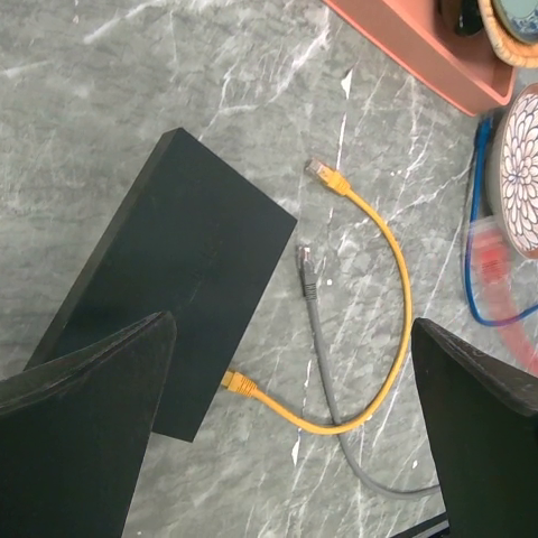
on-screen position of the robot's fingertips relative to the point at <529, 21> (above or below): below
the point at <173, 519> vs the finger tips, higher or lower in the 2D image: lower
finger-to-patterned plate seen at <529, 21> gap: 0.420 m
